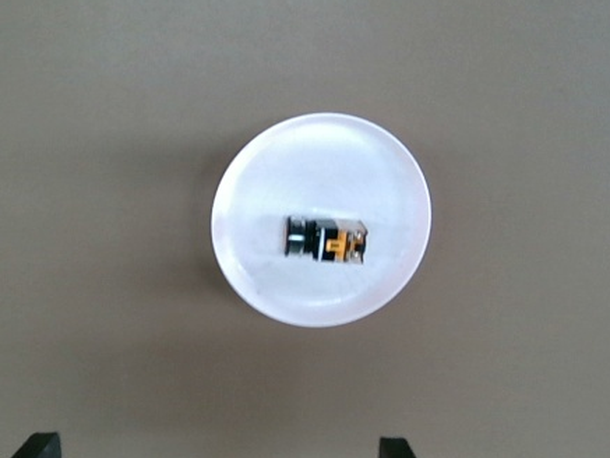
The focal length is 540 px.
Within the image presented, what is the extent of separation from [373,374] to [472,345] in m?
0.099

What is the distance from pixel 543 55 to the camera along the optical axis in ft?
1.509

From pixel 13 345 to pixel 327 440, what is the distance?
318mm

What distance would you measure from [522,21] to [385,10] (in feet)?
0.364

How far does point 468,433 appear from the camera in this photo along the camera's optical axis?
0.558 m

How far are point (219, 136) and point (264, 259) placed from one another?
113 millimetres

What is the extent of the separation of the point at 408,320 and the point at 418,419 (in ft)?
0.369

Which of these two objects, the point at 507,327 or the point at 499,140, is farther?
the point at 507,327

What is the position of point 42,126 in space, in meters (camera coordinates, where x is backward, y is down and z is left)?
(-0.424, -0.083, 0.212)

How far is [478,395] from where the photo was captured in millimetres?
546

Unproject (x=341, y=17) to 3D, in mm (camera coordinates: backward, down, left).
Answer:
(-432, -165, -27)

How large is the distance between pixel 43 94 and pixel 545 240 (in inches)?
17.69

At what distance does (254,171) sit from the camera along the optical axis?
45.3cm

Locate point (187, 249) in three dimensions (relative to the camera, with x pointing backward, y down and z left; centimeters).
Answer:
(-46.8, 1.8, 10.3)

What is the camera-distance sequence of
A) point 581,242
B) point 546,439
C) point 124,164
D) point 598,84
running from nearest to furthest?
point 124,164
point 598,84
point 581,242
point 546,439

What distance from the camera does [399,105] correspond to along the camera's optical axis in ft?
1.497

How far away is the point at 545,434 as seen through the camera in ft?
1.870

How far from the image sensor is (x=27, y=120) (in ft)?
1.382

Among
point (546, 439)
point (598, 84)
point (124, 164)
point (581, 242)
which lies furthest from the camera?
point (546, 439)

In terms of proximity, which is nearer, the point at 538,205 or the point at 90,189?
the point at 90,189

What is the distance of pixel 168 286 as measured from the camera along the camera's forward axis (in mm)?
475

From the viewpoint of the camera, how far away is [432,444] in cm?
55.7

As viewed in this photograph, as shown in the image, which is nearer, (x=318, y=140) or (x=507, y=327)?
(x=318, y=140)
